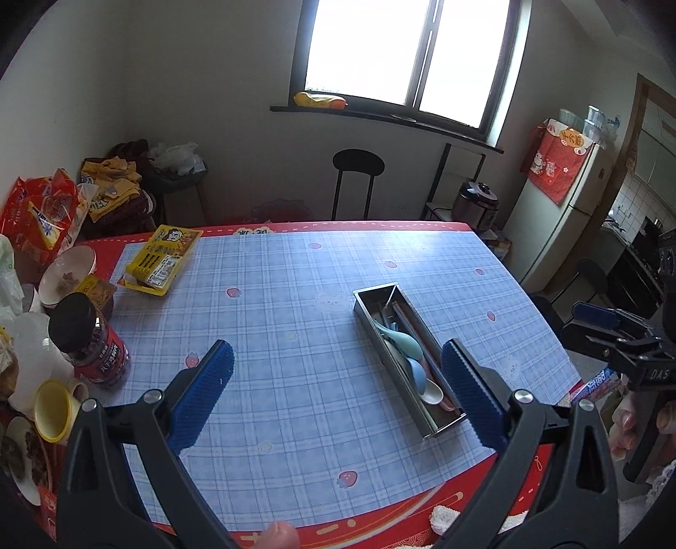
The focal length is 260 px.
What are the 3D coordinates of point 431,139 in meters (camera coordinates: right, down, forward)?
(0.553, -0.781, 1.331)

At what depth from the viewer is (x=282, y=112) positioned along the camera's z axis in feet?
3.411

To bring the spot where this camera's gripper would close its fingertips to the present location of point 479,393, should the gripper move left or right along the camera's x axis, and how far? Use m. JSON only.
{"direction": "right", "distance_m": 0.049}

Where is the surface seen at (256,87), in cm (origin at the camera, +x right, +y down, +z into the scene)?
(-36.9, -83.3, 92.2)

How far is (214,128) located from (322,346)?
1117 mm

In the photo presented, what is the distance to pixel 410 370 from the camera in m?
0.374

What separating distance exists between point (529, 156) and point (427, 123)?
92.8cm

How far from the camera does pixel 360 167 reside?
116.8 cm

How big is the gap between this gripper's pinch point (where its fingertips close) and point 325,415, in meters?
0.266

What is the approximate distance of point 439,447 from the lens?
0.306 metres

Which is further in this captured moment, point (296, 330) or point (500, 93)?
point (500, 93)

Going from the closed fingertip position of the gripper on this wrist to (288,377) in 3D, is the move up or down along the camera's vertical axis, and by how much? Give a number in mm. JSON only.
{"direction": "down", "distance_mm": 127}

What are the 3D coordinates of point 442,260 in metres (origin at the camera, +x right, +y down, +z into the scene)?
(0.276, -0.027, 0.649)

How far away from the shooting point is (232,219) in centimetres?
130.1

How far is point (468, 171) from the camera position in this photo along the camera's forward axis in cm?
154.6

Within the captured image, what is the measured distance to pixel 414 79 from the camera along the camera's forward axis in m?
1.157

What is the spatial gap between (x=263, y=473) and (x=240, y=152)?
1.254m

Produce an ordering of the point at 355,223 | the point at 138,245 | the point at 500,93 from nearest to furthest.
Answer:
1. the point at 138,245
2. the point at 355,223
3. the point at 500,93

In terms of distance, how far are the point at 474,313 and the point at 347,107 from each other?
1.206m

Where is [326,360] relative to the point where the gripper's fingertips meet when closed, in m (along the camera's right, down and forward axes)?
(-0.018, 0.109, 0.271)

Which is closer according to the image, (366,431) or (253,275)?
(366,431)

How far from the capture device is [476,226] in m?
1.391

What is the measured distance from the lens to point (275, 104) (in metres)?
1.005

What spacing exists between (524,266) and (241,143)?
2.084 meters

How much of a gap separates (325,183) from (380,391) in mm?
1193

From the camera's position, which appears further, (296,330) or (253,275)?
(253,275)

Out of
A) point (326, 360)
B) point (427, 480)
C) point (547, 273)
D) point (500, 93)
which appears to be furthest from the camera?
point (547, 273)
